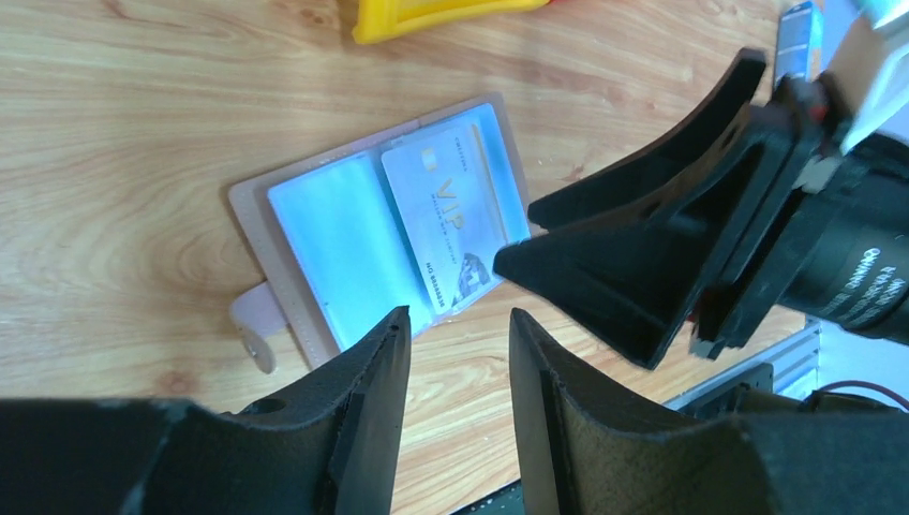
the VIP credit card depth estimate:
23.9 centimeters
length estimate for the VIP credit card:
9.2 centimeters
